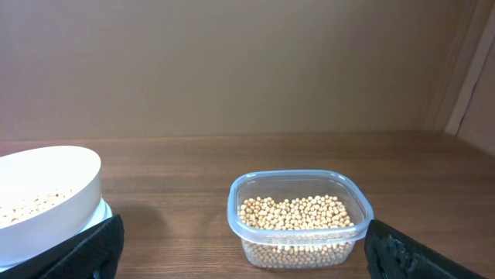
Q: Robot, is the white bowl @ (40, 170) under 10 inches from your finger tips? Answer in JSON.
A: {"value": false}
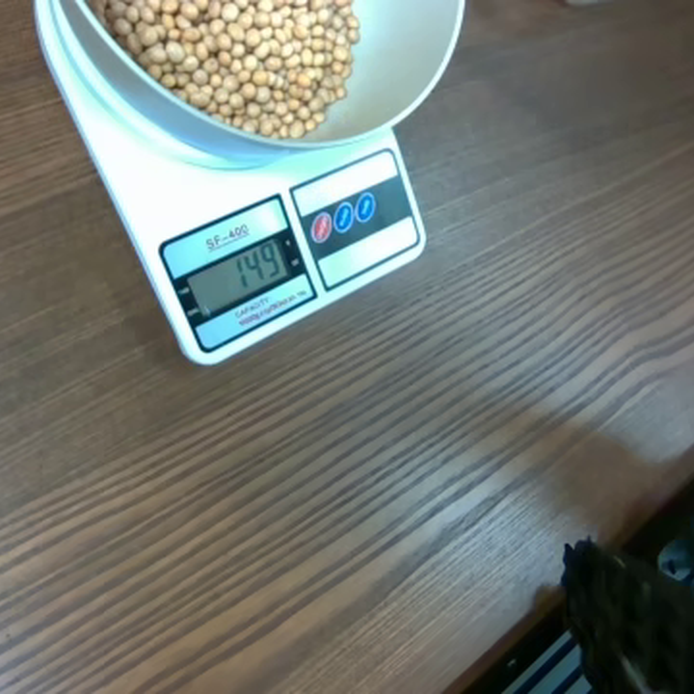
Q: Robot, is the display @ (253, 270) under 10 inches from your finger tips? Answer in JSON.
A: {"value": true}
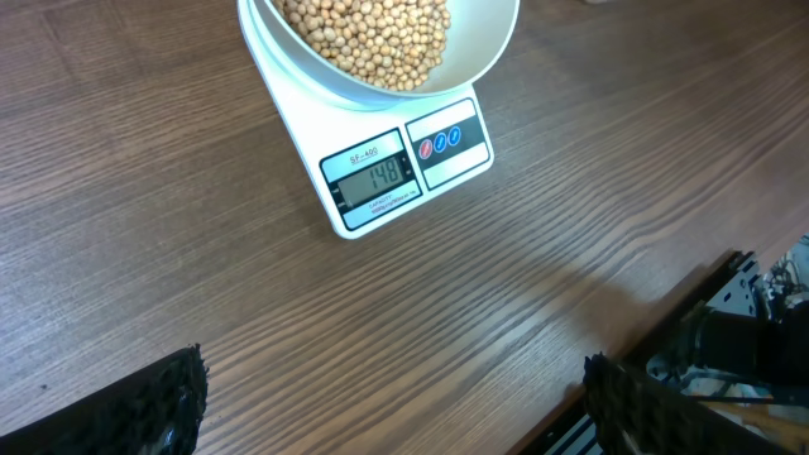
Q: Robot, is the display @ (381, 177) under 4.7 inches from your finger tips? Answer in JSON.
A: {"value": false}
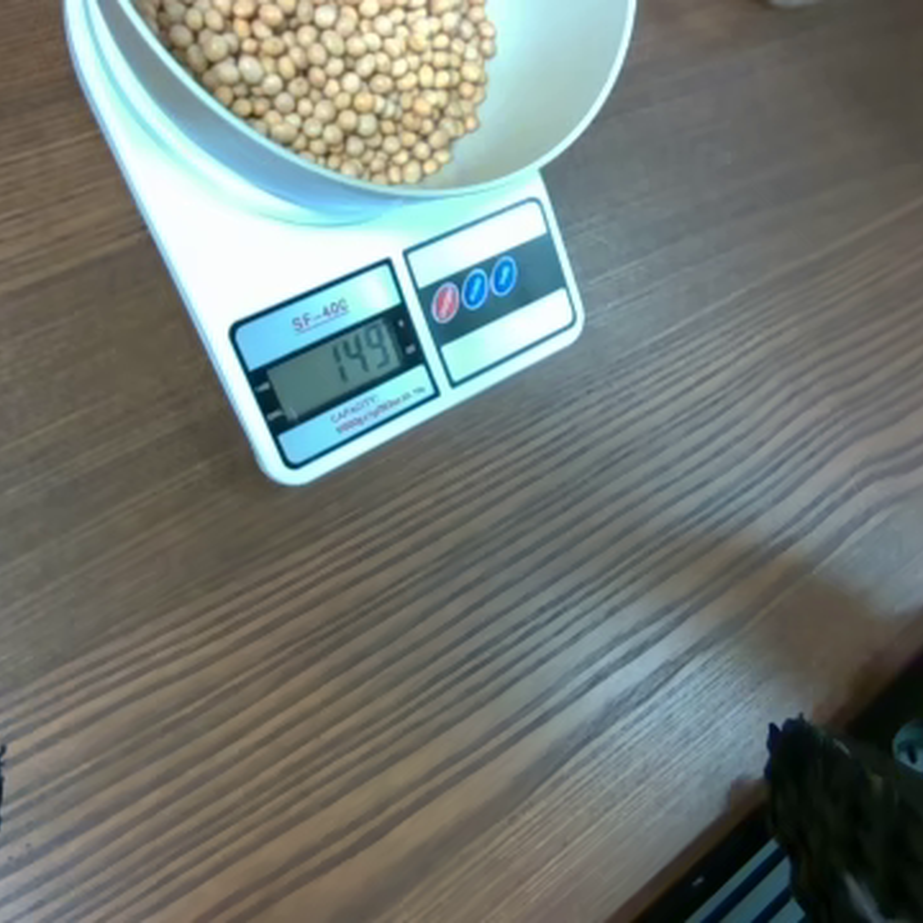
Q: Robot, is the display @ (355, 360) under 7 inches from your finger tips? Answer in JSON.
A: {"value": false}
